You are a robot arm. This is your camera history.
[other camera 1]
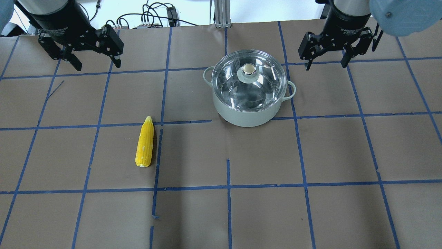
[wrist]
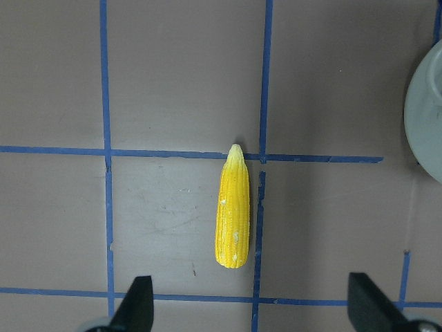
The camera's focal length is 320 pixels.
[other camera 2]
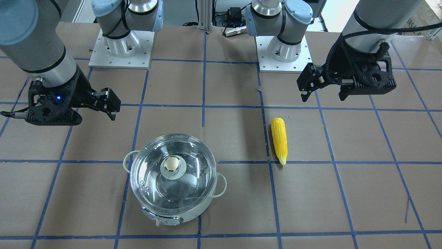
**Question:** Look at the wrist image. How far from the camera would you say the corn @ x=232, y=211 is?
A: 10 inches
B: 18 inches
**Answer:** B

